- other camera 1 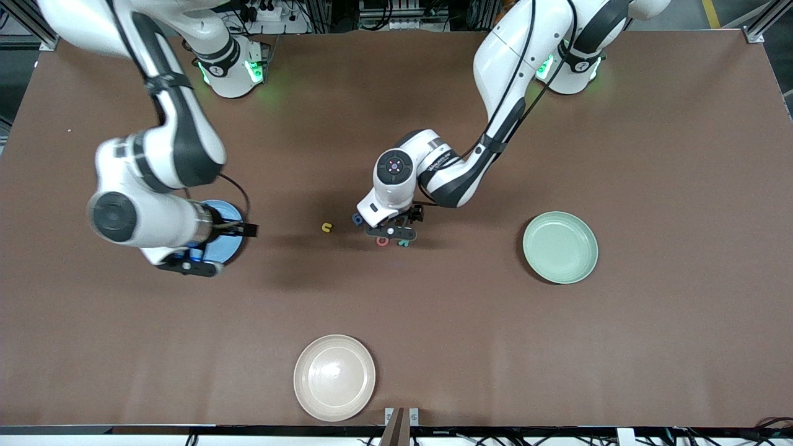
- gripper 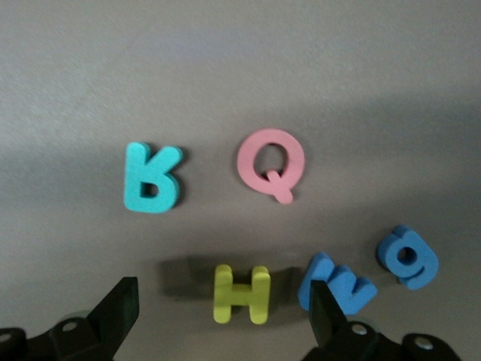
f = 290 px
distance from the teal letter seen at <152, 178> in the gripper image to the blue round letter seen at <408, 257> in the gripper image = 0.14 m
